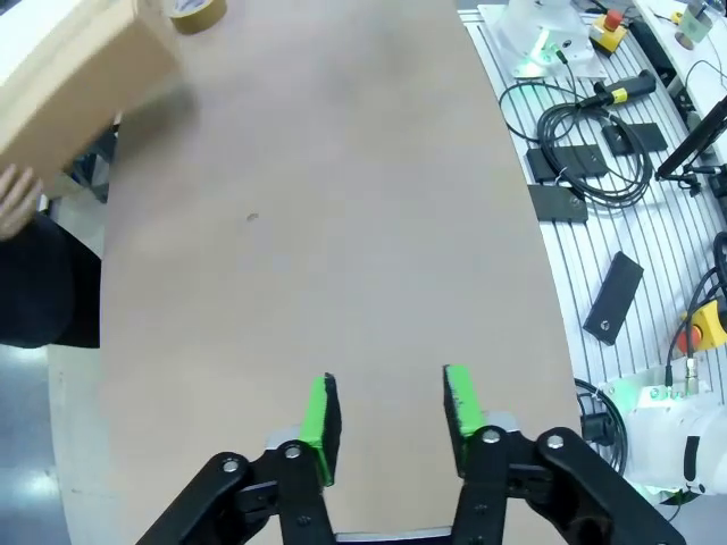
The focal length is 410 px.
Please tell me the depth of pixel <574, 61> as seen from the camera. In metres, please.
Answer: 0.691m.
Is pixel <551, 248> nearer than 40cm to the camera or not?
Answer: No.
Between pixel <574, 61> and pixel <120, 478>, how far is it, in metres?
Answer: 1.075m.
